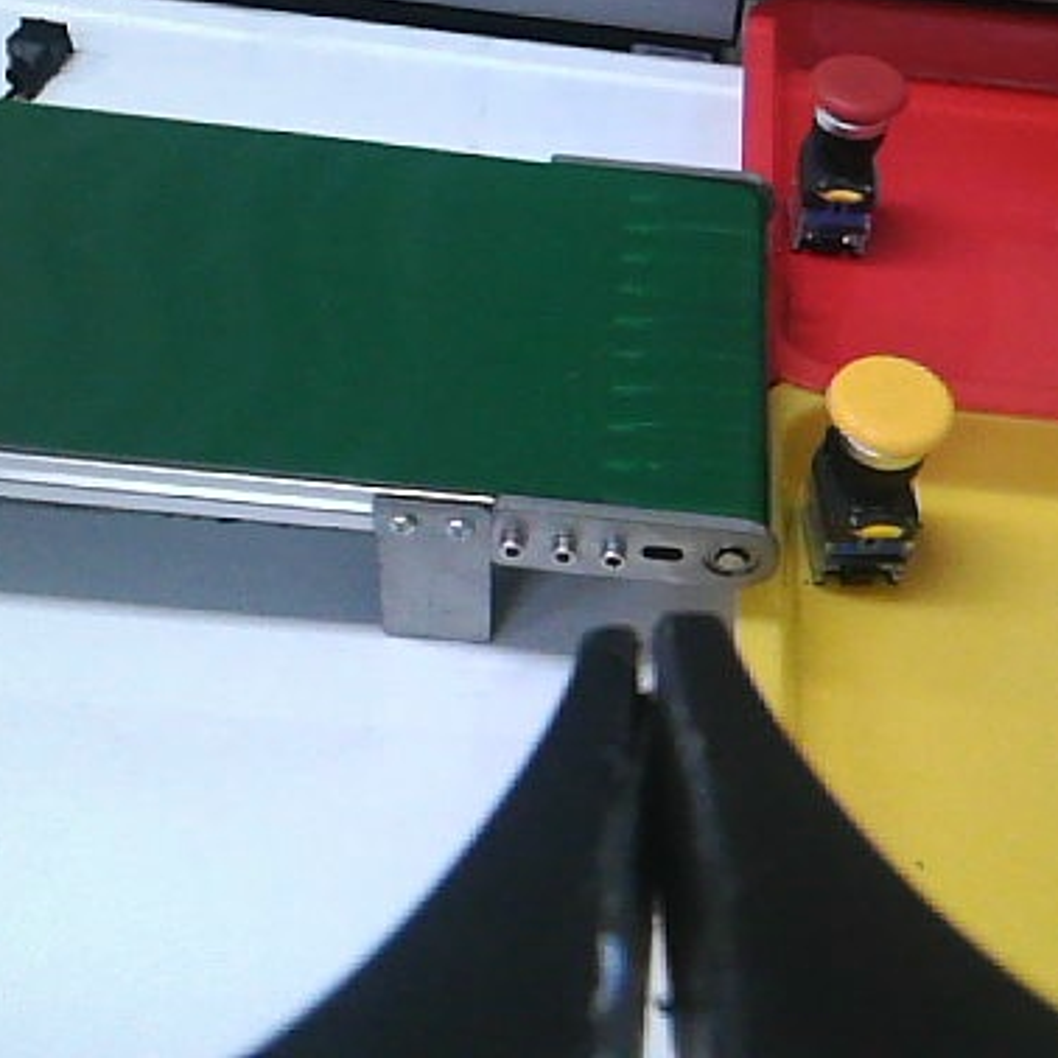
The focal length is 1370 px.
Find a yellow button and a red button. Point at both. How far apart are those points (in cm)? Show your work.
Yellow button: pixel (891, 407), depth: about 40.9 cm
Red button: pixel (860, 90), depth: about 51.8 cm
Difference in the image plane: about 11.5 cm
Depth difference = 51.8 - 40.9 = 10.9 cm
Total distance = sqrt(difference in the image plane^2 + depth difference^2) = sqrt(11.5^2 + 10.9^2) = 15.8 cm
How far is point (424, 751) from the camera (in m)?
0.40
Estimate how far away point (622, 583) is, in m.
0.45
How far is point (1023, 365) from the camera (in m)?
0.53
